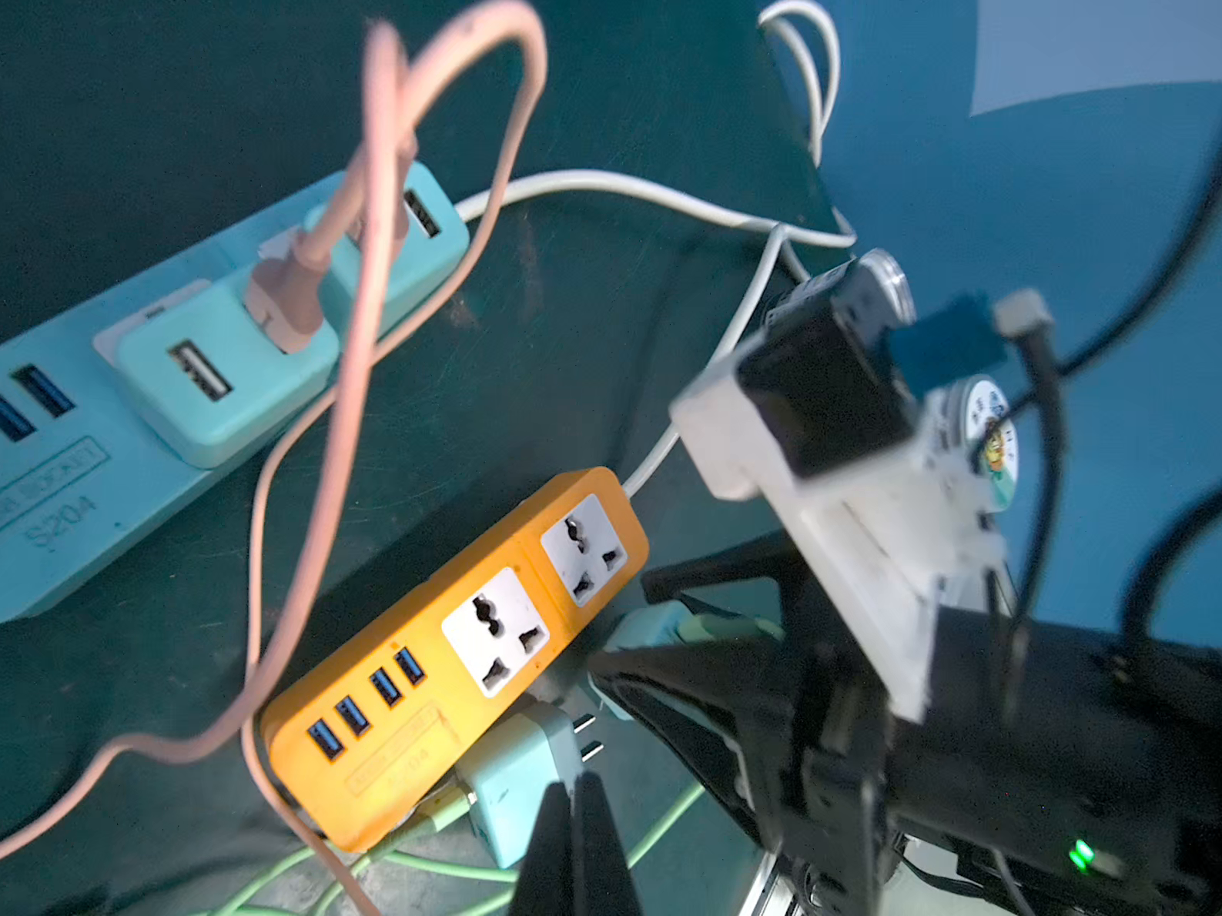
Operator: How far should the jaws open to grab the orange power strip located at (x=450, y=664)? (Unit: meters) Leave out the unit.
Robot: 0.054
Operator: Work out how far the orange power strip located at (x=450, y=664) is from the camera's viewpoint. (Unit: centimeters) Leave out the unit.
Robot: 17.9
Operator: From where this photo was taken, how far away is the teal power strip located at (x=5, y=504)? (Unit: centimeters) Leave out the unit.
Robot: 12.3
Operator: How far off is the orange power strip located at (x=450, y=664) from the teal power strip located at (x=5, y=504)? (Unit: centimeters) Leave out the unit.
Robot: 12.1
